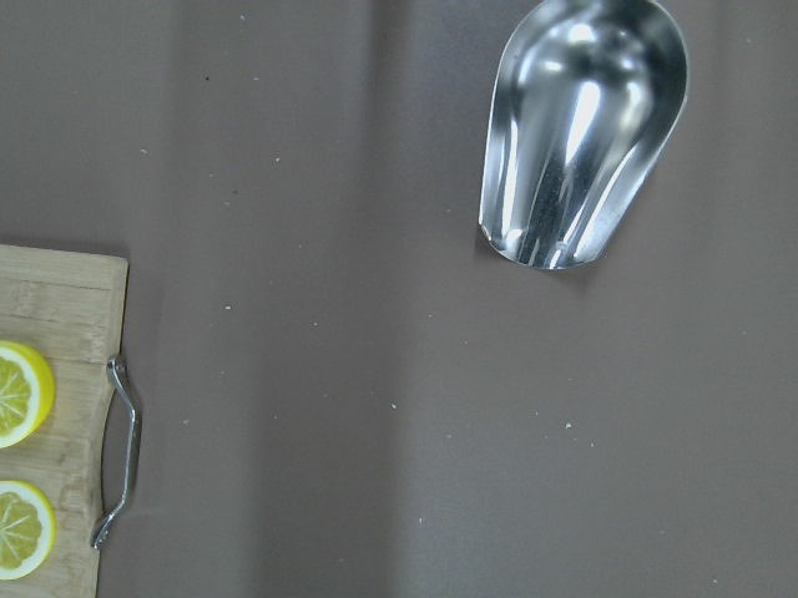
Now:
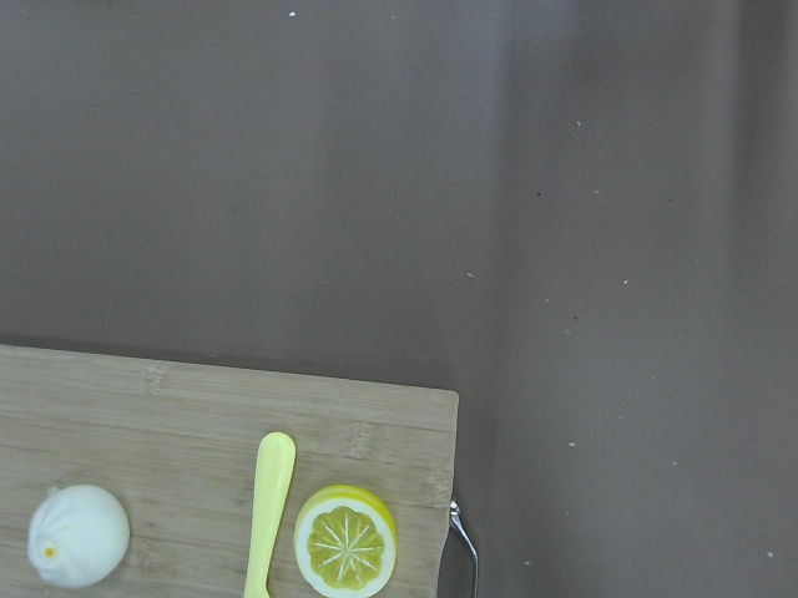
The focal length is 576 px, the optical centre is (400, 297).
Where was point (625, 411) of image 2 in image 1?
[274, 277]
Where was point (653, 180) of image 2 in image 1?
[304, 69]
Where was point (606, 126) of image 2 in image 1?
[266, 20]
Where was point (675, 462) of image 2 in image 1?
[315, 323]
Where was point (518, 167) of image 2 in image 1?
[190, 54]
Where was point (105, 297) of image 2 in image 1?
out of view
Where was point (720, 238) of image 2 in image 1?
[357, 122]
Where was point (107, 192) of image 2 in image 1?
out of view
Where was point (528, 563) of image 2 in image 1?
[185, 421]
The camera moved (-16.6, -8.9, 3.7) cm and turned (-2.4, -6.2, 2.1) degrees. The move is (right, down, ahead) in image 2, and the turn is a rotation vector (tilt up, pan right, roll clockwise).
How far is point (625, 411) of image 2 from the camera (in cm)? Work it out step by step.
Same point in image 1: (274, 277)
Lens distortion: small
Without the rotation = (274, 277) rotated by (2.4, 6.2, -2.1) degrees = (337, 257)
Disparity in x = 337 - 625 = -288 px
Pixels from centre = 337 - 400 = -63 px
Depth = (focal length × move right - pixels from centre × move ahead) / disparity = (576 × (-16.6) - (-63) × 3.7) / (-288) = (-9561.6 - (-233.1)) / (-288) = -9328.5 / (-288) = 32.4 cm
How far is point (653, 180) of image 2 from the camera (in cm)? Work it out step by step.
Same point in image 1: (304, 69)
Lens distortion: small
Without the rotation = (304, 69) rotated by (2.4, 6.2, -2.1) degrees = (357, 46)
Disparity in x = 357 - 653 = -296 px
Pixels from centre = 357 - 400 = -43 px
Depth = (focal length × move right - pixels from centre × move ahead) / disparity = (576 × (-16.6) - (-43) × 3.7) / (-296) = (-9561.6 - (-159.1)) / (-296) = -9402.5 / (-296) = 31.8 cm
